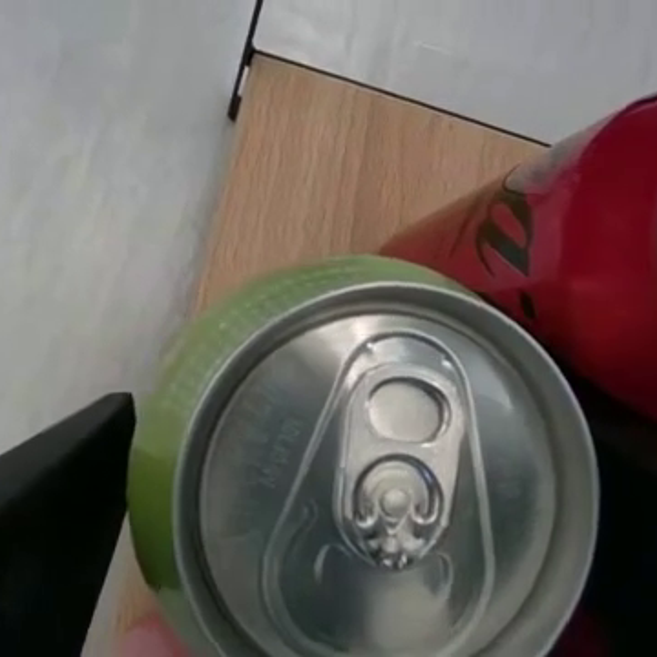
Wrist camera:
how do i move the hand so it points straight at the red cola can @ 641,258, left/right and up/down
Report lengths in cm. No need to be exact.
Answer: right by 4 centimetres; up by 4 centimetres
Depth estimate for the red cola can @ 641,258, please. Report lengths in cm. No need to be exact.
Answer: 9 centimetres
